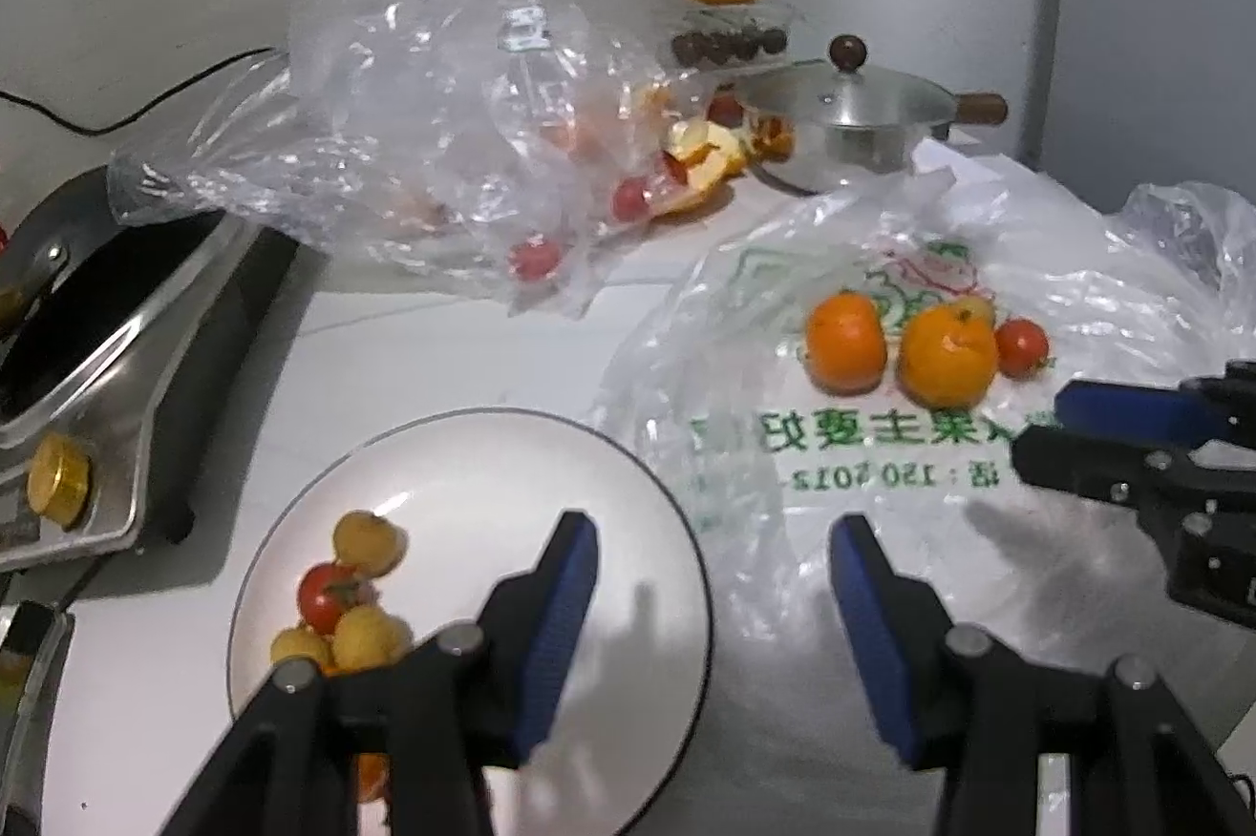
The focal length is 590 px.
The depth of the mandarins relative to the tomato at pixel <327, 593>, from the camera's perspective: farther.
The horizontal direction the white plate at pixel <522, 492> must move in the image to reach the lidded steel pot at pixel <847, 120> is right.
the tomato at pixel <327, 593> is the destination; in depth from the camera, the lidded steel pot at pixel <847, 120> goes closer
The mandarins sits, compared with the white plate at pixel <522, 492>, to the right in the photo.
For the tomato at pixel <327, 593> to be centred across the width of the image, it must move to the right.
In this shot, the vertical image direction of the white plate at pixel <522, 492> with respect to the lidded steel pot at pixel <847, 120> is down.
